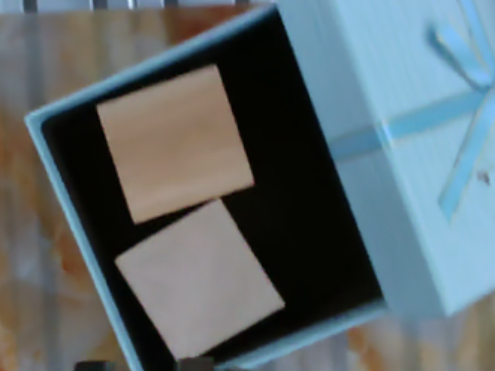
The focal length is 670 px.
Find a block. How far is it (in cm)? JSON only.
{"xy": [169, 129], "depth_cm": 31.5}
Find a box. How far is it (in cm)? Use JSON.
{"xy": [435, 159], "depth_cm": 28.1}
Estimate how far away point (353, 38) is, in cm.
27.6
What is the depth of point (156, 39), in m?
0.376
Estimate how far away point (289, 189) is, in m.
0.317
